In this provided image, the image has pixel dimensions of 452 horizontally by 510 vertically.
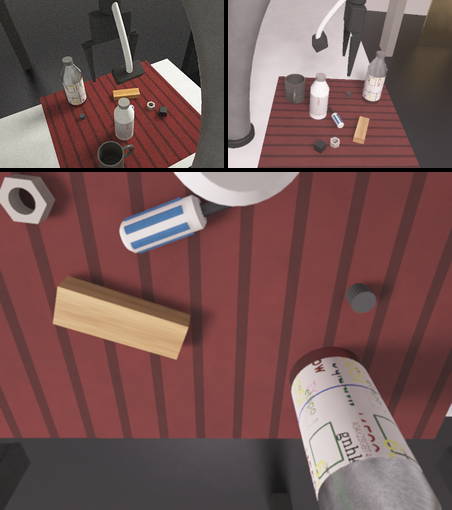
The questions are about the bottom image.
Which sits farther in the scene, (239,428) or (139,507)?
(139,507)

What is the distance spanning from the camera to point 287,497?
6.409 feet

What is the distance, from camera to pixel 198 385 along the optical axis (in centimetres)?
31.7

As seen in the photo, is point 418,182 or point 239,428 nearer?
point 418,182

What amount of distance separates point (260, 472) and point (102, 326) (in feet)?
5.859

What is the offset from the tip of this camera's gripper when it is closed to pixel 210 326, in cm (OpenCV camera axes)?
(-1.4, -3.9, 19.6)

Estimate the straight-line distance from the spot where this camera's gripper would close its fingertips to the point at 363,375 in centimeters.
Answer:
20.9

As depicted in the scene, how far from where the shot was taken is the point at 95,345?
293mm

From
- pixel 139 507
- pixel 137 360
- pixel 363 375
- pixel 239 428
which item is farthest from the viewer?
pixel 139 507

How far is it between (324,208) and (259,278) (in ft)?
0.209

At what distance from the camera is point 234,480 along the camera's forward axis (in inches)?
75.24

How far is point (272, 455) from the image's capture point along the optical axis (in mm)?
1804

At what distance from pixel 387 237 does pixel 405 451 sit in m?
0.142

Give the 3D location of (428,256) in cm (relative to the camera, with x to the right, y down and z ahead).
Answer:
(14.5, -6.0, 25.4)

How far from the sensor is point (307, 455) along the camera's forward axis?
9.63 inches

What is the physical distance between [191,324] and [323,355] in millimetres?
109

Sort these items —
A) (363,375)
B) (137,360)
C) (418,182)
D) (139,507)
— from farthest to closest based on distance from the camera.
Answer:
(139,507) → (137,360) → (363,375) → (418,182)

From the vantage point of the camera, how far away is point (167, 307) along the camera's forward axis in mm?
273

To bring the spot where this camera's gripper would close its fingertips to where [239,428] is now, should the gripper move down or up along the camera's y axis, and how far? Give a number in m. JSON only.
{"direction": "down", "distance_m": 0.058}

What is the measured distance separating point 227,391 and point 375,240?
0.564 ft

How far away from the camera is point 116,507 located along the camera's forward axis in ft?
6.679

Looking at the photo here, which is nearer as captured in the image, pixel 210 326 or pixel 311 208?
pixel 311 208

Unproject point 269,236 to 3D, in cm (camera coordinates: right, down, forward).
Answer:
(3.0, -7.2, 24.5)

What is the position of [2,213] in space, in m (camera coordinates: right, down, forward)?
(-0.148, -0.084, 0.235)

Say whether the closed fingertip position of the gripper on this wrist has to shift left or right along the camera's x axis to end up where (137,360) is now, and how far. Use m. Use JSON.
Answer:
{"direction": "left", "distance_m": 0.077}

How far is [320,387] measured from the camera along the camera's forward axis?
0.856ft

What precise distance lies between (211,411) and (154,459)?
161.5 cm
